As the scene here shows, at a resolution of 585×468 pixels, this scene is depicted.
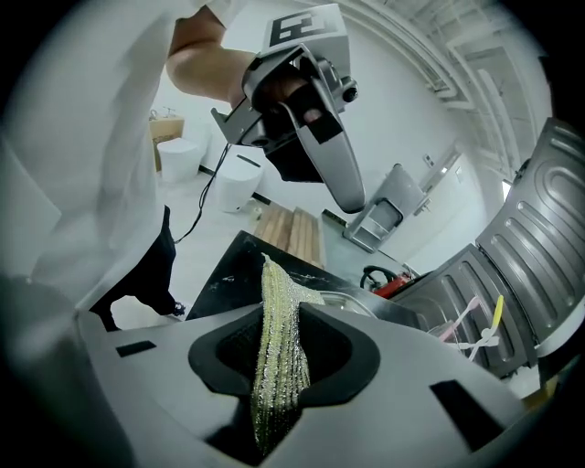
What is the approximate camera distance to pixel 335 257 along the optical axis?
1.40 meters

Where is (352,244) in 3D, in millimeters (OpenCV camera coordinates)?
(837, 140, 1759)

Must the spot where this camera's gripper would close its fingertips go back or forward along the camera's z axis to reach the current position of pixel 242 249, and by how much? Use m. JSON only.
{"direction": "forward", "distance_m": 0.061}

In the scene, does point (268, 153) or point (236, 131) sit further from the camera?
point (268, 153)

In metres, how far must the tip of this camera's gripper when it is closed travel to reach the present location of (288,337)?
0.03

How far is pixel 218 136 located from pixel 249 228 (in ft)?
3.99

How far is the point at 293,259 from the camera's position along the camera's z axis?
0.20 m

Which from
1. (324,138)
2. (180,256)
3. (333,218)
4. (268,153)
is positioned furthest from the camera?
(333,218)

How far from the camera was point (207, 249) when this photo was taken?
3.533ft

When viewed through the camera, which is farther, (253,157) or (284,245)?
(253,157)

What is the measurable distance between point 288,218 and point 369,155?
1.27 m

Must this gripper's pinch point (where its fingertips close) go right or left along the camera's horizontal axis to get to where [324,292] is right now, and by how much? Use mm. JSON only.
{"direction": "right", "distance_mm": 53}

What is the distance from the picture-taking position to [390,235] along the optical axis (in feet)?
5.54

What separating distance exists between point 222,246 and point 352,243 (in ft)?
5.15

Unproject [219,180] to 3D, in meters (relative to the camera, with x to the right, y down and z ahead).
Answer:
(-0.662, -0.506, 1.171)

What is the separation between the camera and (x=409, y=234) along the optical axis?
182.3 centimetres

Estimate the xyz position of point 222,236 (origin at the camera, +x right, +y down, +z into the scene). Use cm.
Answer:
(-63.4, 2.0, 121.9)

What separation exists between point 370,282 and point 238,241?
151.5 cm

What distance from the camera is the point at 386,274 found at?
0.99 meters

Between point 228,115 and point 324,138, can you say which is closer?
point 324,138

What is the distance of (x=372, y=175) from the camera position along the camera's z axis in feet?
4.91

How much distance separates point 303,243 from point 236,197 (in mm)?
815

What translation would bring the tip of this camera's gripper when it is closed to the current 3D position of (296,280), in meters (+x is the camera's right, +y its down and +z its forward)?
(0.016, 0.008, 0.070)

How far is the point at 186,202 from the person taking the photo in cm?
124.4

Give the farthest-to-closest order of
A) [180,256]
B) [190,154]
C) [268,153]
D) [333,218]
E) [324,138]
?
1. [333,218]
2. [190,154]
3. [180,256]
4. [268,153]
5. [324,138]

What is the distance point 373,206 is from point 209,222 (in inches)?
71.54

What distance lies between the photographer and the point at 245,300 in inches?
4.99
